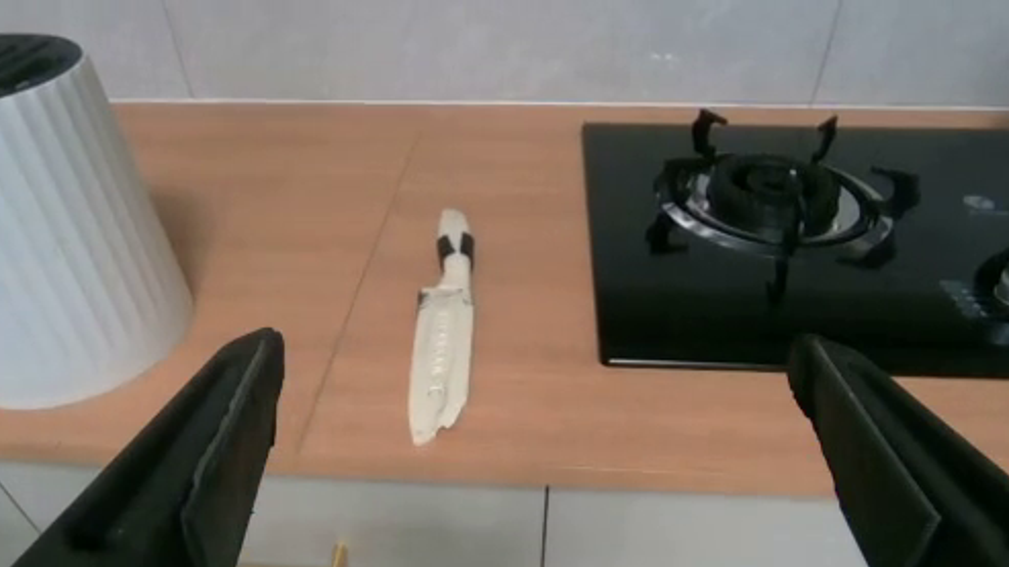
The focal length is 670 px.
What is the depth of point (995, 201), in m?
0.627
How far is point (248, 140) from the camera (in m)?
0.723
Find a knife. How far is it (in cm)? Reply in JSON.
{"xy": [441, 353], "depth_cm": 46.3}
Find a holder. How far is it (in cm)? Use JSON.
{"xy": [9, 222], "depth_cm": 37.4}
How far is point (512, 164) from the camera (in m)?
0.682
